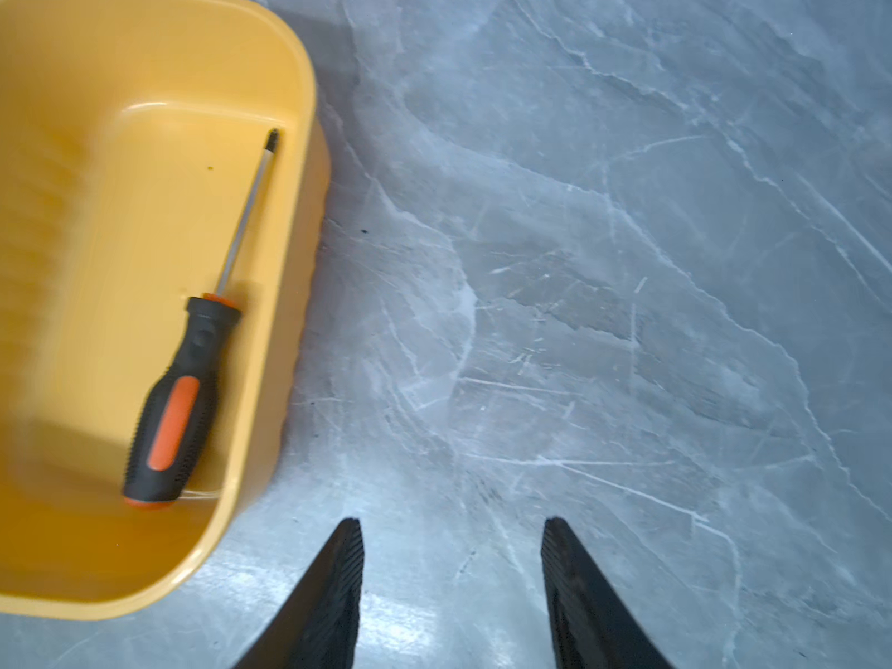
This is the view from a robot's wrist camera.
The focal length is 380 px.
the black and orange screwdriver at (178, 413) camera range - 17.7 centimeters
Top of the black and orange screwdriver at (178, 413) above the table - 3.2 centimeters
